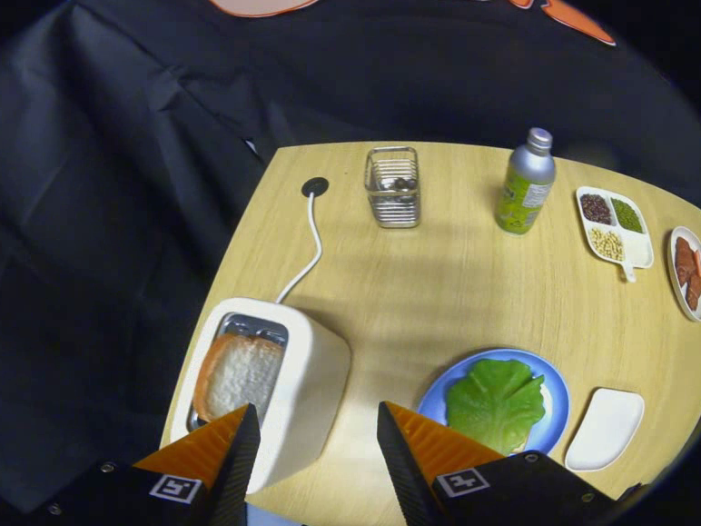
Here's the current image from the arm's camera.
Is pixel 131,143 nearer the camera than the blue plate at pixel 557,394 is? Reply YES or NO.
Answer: NO
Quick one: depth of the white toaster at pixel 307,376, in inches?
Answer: ~9.3 in
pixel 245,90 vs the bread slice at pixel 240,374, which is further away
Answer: Pixel 245,90
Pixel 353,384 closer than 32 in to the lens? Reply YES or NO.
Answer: YES
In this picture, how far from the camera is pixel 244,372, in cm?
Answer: ~21.4 cm
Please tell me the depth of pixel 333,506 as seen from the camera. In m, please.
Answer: ~0.273 m
